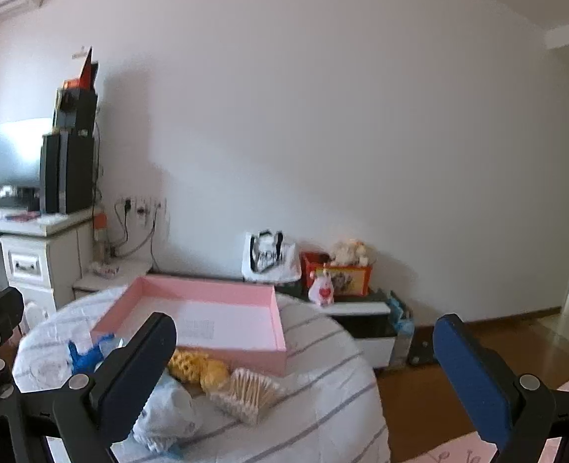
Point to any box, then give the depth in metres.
column 202, row 323, 0.54 m
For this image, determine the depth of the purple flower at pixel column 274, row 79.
This photo doesn't show any purple flower.
